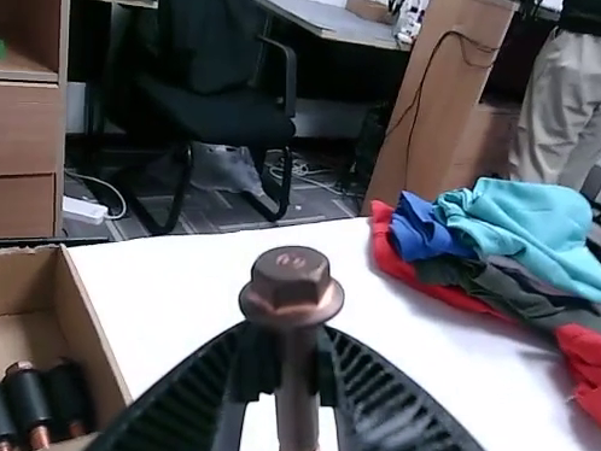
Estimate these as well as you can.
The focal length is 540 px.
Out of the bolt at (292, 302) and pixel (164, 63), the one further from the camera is pixel (164, 63).
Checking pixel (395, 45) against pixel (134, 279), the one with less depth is pixel (134, 279).
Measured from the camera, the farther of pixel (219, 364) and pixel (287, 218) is pixel (287, 218).
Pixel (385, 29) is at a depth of 2.29 meters.
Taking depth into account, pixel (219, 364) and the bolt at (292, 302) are 0.02 meters apart.
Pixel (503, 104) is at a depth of 2.00 meters.
